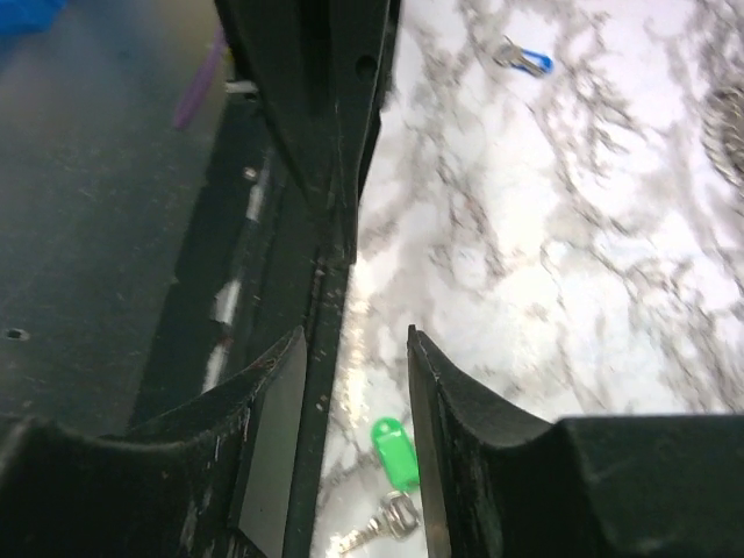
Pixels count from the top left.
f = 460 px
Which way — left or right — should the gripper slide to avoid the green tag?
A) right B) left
B)
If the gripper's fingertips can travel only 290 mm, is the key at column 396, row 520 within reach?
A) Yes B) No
A)
